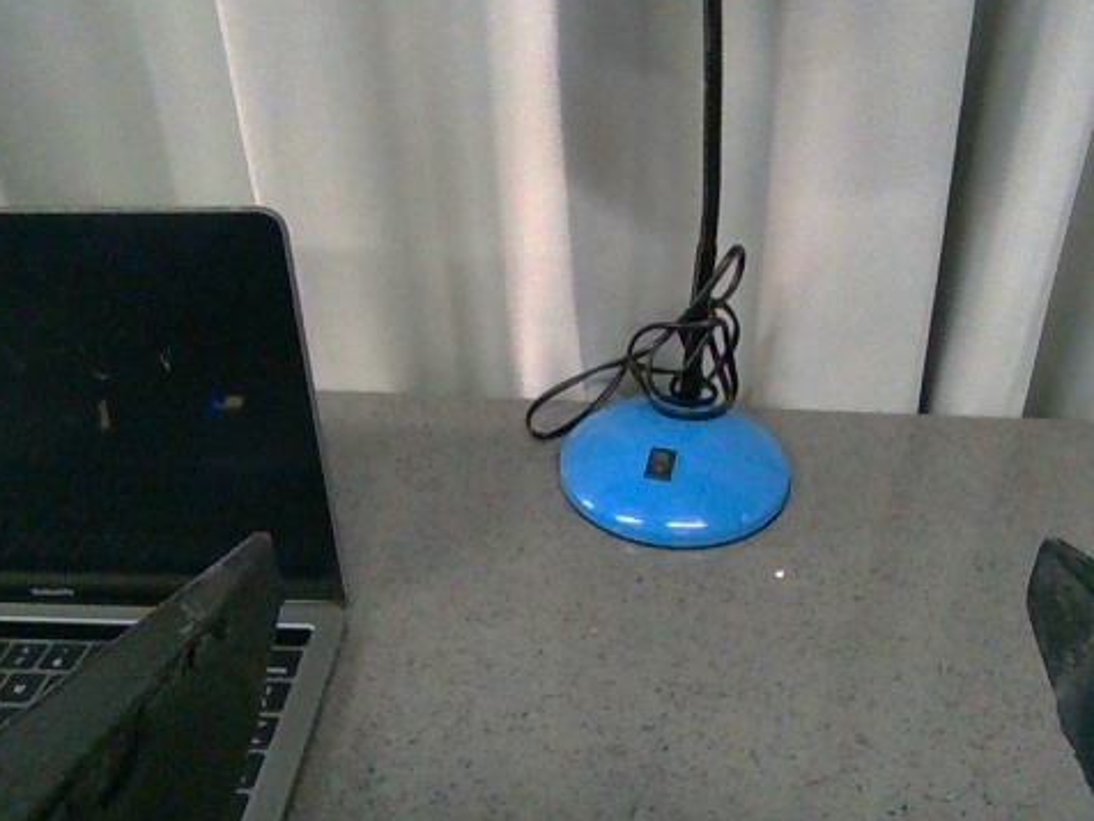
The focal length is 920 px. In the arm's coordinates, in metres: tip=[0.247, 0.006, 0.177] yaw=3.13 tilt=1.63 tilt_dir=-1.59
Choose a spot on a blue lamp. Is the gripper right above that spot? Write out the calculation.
Blue lamp: pixel (676, 470)
Where the gripper would land: below the picture
Error right in the picture ≈ 0.051 m
Error up in the picture ≈ 0.359 m
Picture right, in the arm's axes = (cos(yaw), sin(yaw)) = (cos(3.13), sin(3.13)) = (-1.000, 0.012)
Picture up, in the arm's axes = (-sin(yaw), cos(yaw)) = (-0.012, -1.000)
Move = error right × picture right + error up × picture up = 0.051 × (-1.000, 0.012) + 0.359 × (-0.012, -1.000) = (-0.055, -0.358) m
New position = tip + move = (0.247, 0.006) + (-0.055, -0.358) = (0.192, -0.352) m
Distance to move = √((-0.055)² + (-0.358)²) = 0.362 m
Lined up (within 0.02 m)? 0.362 ≥ 0.02, so no
